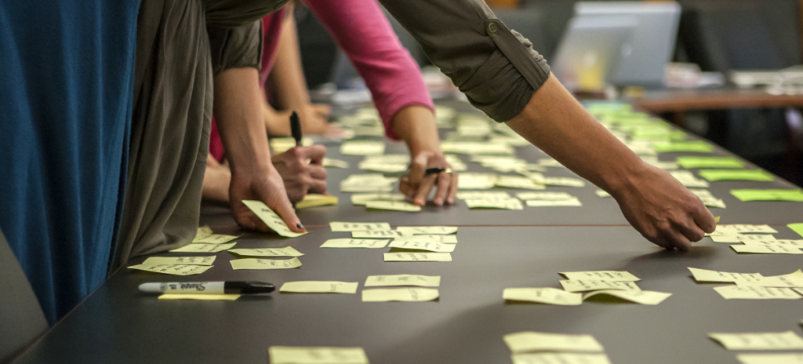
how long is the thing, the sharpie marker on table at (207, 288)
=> Roughly 0.127 m.
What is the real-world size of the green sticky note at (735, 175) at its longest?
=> Roughly 0.112 m.
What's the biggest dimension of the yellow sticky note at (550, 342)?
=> Roughly 0.081 m.
